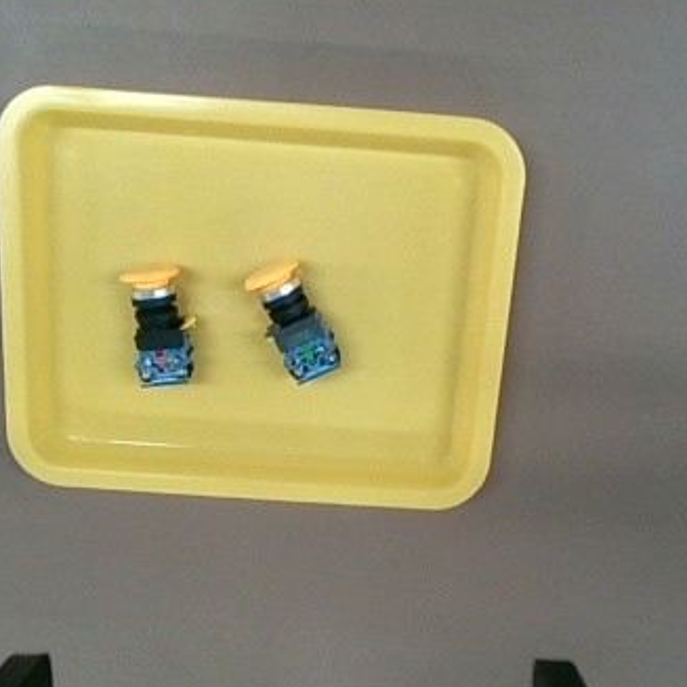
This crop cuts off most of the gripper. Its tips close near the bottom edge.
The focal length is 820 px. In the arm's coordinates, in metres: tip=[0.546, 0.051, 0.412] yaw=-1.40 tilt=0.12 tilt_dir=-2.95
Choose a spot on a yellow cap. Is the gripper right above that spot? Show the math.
Yellow cap: at (278, 274)
Where the gripper would land: (332, 335)
Offset right in the picture ≈ -0.035 m
Offset up in the picture ≈ 0.042 m
Picture right, in the arm's axes = (cos(yaw), sin(yaw)) = (cos(-1.40), sin(-1.40)) = (0.170, -0.985)
Picture up, in the arm's axes = (-sin(yaw), cos(yaw)) = (0.985, 0.170)
Move = offset right * picture right + offset up * picture up = -0.035 * (0.170, -0.985) + 0.042 * (0.985, 0.170) = (0.035, 0.042) m
Target = tip + move = (0.546, 0.051) + (0.035, 0.042) = (0.581, 0.093) m
Distance to move = sqrt(0.035^2 + 0.042^2) = 0.055 m
Lined up (within 0.02 m)? 0.055 >= 0.02, so no
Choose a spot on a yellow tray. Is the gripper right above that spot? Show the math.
Yellow tray: at (396, 206)
Where the gripper would land: (332, 335)
Offset right in the picture ≈ 0.044 m
Offset up in the picture ≈ 0.083 m
Picture right, in the arm's axes = (cos(yaw), sin(yaw)) = (cos(-1.40), sin(-1.40)) = (0.170, -0.985)
Picture up, in the arm's axes = (-sin(yaw), cos(yaw)) = (0.985, 0.170)
Move = offset right * picture right + offset up * picture up = 0.044 * (0.170, -0.985) + 0.083 * (0.985, 0.170) = (0.089, -0.029) m
Target = tip + move = (0.546, 0.051) + (0.089, -0.029) = (0.635, 0.022) m
Distance to move = sqrt(0.089^2 + (-0.029)^2) = 0.094 m
Lined up (within 0.02 m)? 0.094 >= 0.02, so no
